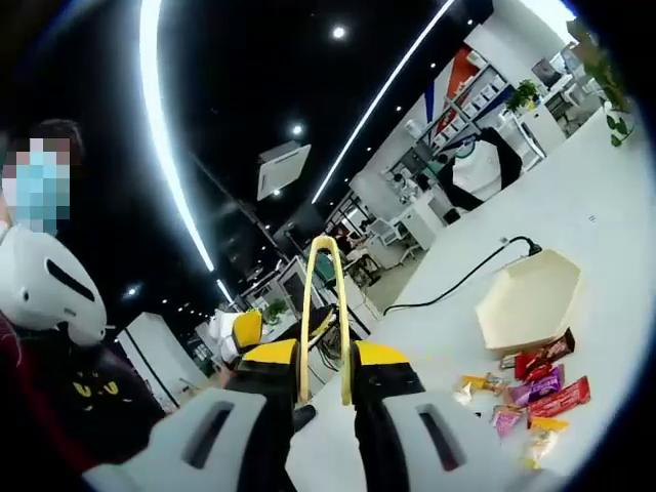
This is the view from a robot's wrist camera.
Input: In terms of depth, which comes first from the camera: the surface at (x=421, y=224) or the surface at (x=159, y=193)?
Output: surface at (x=159, y=193)
Input: Tell me the distance from the viewpoint to the surface at (x=455, y=165). Give it in m. Number only.
Output: 0.93
Input: Of the surface at (x=374, y=284) and the surface at (x=262, y=265), which one is farther from the camera?
Output: surface at (x=262, y=265)
Input: how far between the surface at (x=391, y=260) and the surface at (x=421, y=224)
Give it in m. Number only.
Output: 1.19
Input: Estimate the camera's range to the surface at (x=187, y=267). Give it in m. Number only.
Output: 3.75
Input: Give an estimate of the distance between the surface at (x=374, y=284) and the surface at (x=187, y=267). Give it in m. Number only.
Output: 3.84
Input: depth of the surface at (x=391, y=260)
Give it in m. Number only.
Output: 4.12
